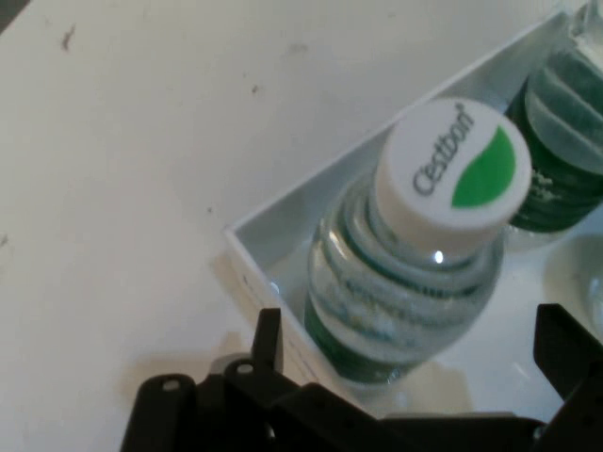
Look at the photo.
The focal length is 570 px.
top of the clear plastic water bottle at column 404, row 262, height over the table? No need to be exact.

Its top is 19 cm up.

